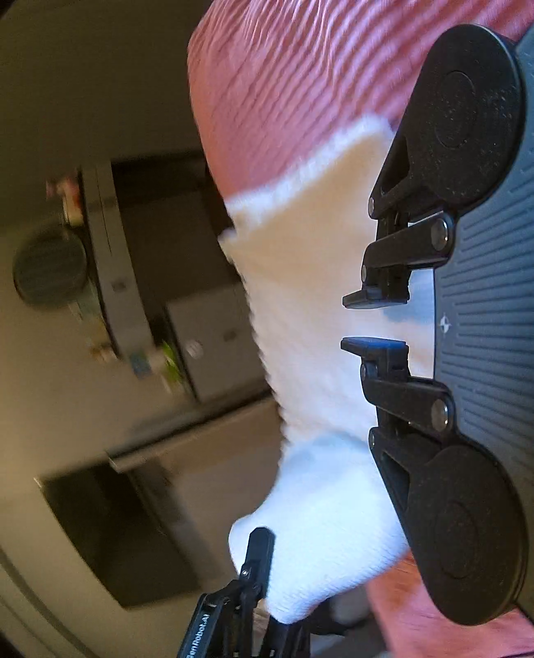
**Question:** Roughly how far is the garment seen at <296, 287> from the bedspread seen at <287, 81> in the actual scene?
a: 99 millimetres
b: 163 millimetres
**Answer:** b

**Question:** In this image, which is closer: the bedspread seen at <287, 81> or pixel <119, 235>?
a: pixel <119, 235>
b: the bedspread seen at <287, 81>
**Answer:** b

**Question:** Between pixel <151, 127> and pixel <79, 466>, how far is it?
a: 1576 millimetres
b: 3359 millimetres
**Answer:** a

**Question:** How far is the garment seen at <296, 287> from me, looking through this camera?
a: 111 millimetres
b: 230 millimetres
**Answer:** b

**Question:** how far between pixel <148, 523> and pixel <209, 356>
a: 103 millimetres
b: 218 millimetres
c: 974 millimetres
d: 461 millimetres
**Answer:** c

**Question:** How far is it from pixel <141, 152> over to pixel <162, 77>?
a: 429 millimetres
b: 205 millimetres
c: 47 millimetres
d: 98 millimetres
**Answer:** a

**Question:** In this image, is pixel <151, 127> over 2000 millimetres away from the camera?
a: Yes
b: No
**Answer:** b

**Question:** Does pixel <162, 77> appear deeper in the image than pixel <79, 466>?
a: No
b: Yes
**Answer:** a

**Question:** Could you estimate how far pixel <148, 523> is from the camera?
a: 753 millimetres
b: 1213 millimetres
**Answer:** b

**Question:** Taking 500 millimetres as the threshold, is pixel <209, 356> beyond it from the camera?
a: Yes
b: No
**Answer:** a

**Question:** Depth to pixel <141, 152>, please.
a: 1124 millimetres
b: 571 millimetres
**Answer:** a

